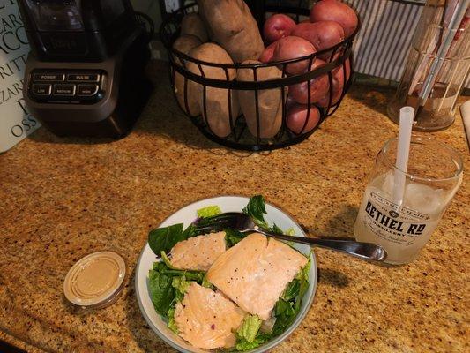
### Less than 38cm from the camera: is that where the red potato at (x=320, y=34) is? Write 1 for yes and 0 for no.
0

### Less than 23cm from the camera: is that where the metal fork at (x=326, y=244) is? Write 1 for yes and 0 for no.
0

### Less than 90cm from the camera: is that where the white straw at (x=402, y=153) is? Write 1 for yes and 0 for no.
1

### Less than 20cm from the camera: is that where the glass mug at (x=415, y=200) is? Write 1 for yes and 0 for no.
0

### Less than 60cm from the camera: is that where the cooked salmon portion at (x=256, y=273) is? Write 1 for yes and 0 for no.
1

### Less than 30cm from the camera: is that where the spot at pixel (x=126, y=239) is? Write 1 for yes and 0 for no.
0

